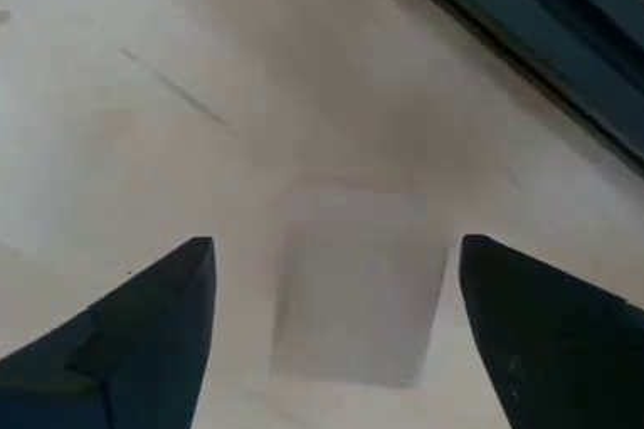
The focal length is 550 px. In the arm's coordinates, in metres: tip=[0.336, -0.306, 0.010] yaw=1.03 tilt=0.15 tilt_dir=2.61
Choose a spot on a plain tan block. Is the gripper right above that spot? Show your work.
Plain tan block: pixel (362, 285)
Spot straight below the gripper: (337, 243)
Offset right in the picture ≈ 0.006 m
Offset up in the picture ≈ -0.010 m
Picture right, in the arm's axes = (cos(yaw), sin(yaw)) = (cos(1.03), sin(1.03)) = (0.515, 0.857)
Picture up, in the arm's axes = (-sin(yaw), cos(yaw)) = (-0.857, 0.515)
Move = offset right * picture right + offset up * picture up = 0.006 * (0.515, 0.857) + (-0.010) * (-0.857, 0.515) = (0.012, 0.000) m
Goal = tip + move = (0.336, -0.306) + (0.012, 0.000) = (0.348, -0.306) m
Length of the move = sqrt(0.012^2 + 0.000^2) = 0.012 m
Lined up (within 0.02 m)? 0.012 < 0.02, so yes
